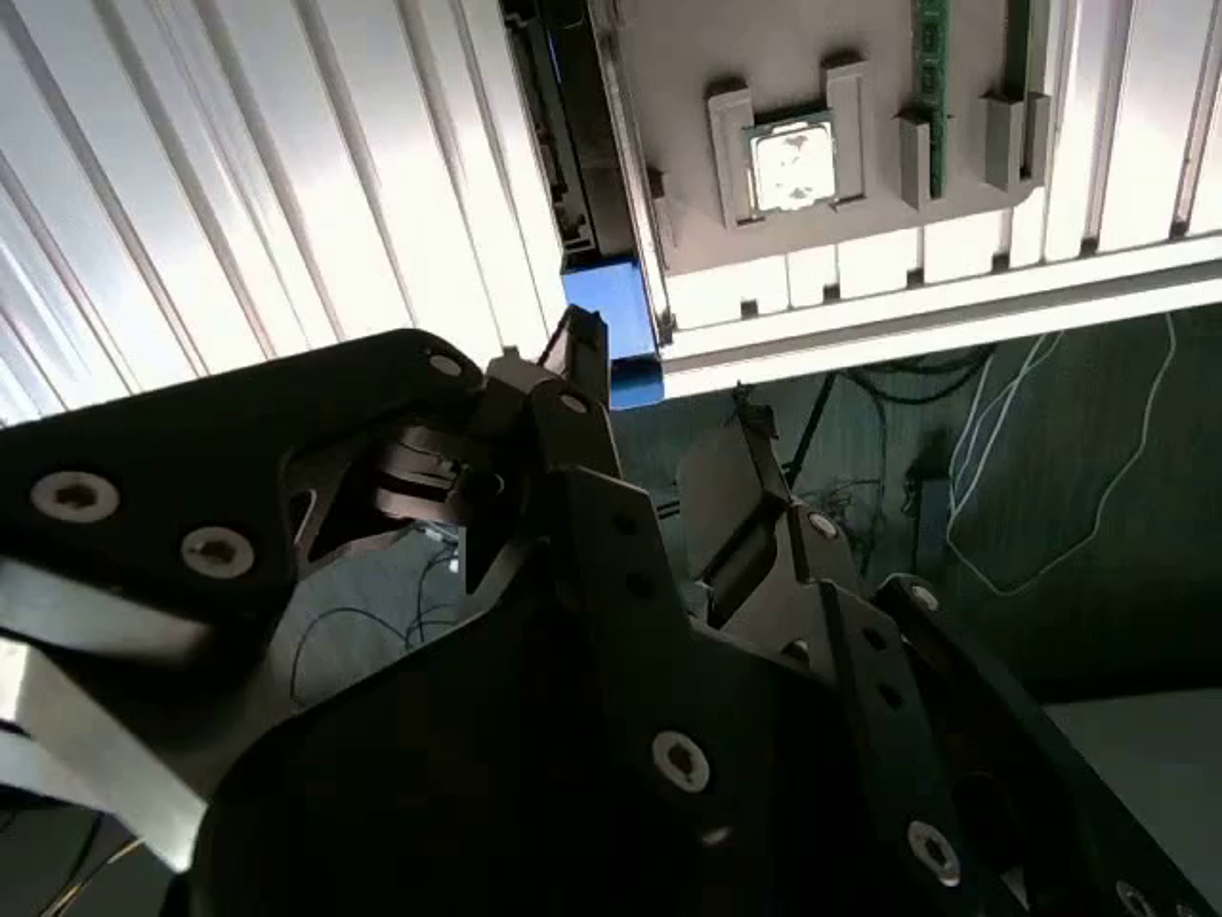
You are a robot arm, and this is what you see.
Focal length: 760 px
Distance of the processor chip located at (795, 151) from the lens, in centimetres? Estimated at 30.9 centimetres.
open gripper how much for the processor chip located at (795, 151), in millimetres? About 34 millimetres across.
